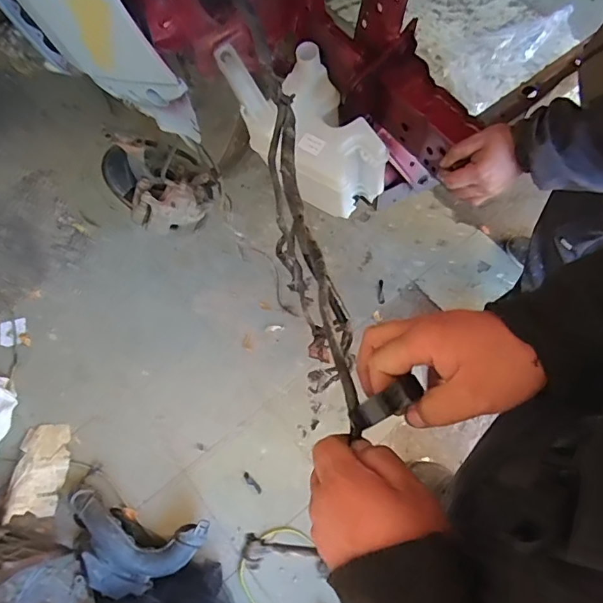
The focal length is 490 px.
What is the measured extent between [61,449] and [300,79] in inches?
48.88

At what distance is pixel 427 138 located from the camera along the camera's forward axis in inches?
30.08

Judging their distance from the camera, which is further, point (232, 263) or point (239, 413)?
point (232, 263)

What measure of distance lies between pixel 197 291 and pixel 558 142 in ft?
3.99

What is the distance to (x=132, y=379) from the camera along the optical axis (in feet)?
5.00

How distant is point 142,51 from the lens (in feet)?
1.91

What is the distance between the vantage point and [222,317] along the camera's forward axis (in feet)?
5.16

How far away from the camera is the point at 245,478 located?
138.2cm

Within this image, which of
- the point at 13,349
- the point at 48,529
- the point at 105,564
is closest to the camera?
the point at 105,564

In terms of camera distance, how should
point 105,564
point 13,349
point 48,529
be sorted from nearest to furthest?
point 105,564, point 48,529, point 13,349

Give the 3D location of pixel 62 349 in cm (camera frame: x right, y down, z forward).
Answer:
(-76.5, 15.5, 158.3)

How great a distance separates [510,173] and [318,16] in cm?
40.0

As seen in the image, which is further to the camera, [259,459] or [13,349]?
[13,349]

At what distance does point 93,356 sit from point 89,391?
11.0cm

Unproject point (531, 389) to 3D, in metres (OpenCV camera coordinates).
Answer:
(0.157, 0.060, 0.327)

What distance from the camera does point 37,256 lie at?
170.3cm

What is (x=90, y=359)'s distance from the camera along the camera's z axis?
1.56m

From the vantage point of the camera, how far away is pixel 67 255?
5.576ft

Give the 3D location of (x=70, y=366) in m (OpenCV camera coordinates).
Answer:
(-0.730, 0.206, 1.562)

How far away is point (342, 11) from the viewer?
2.09 m

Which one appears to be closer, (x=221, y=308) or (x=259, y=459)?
(x=259, y=459)

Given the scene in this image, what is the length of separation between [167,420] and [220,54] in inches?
41.81

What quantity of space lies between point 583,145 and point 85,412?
1450 millimetres
